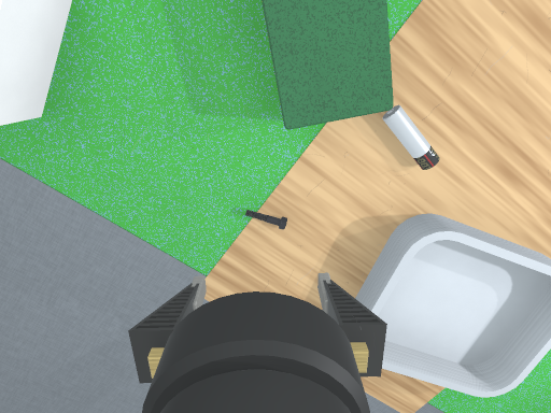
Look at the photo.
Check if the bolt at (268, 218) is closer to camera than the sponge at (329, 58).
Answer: No.
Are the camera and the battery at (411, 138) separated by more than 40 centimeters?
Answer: No.
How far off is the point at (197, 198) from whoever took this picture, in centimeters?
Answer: 27.4
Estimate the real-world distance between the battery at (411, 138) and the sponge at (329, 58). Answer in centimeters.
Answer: 8.5
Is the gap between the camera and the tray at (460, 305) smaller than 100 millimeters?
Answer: No.
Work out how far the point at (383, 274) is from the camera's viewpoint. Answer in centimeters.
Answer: 27.5
